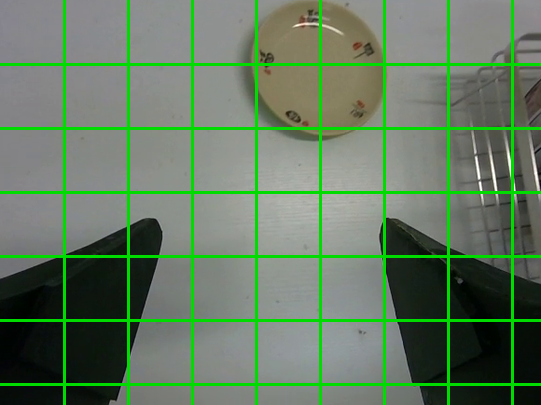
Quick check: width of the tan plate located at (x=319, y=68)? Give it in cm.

15.2 cm.

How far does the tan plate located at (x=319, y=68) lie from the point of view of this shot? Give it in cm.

40.1 cm.

